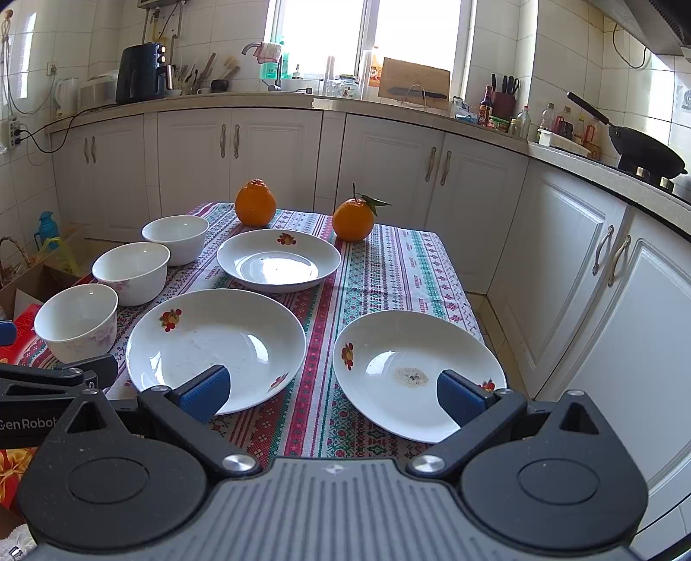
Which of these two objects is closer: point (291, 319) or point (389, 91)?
point (291, 319)

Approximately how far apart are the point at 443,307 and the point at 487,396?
1.250ft

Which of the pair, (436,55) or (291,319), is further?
(436,55)

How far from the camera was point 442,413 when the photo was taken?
0.288 m

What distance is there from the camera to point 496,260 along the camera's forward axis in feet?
4.283

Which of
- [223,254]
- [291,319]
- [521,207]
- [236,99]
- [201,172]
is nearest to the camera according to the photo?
[291,319]

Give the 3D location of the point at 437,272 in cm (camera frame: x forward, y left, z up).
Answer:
(54.5, -18.1, 4.2)

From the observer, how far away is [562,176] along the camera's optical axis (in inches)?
31.91

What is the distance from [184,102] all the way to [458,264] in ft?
4.490

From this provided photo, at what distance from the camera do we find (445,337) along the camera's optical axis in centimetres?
36.1

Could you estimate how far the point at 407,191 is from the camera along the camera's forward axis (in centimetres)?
120.8

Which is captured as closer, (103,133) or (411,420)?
(411,420)

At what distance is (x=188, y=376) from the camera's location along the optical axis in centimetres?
28.3

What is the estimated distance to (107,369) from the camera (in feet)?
0.473

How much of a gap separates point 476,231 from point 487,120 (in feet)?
2.006

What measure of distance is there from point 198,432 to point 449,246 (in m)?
1.372

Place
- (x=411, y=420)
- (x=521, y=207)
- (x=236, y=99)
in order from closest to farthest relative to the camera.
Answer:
(x=411, y=420) < (x=236, y=99) < (x=521, y=207)

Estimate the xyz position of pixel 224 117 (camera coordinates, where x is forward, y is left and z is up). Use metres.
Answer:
(1.102, 0.442, 0.723)

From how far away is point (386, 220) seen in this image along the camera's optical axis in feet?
4.206

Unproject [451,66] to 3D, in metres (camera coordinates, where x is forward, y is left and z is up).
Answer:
(1.335, -0.640, 1.250)

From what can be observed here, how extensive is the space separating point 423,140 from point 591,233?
2.285 ft

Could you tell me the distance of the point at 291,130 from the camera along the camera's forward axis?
1122mm

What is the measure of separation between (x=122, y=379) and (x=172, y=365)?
0.193 feet
